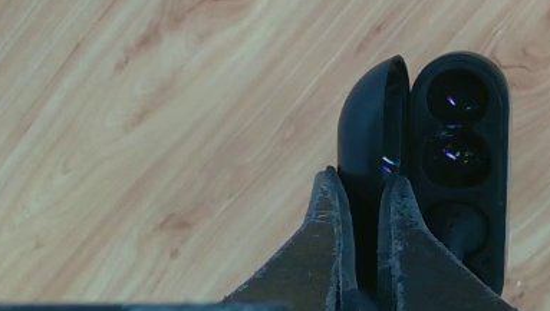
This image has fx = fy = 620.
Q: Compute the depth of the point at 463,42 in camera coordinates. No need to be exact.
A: Approx. 14 in.
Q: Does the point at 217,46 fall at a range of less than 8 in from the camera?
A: No.
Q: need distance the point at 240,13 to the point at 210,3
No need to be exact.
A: Approx. 1 in.
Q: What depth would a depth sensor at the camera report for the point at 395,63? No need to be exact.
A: Approx. 5 in.
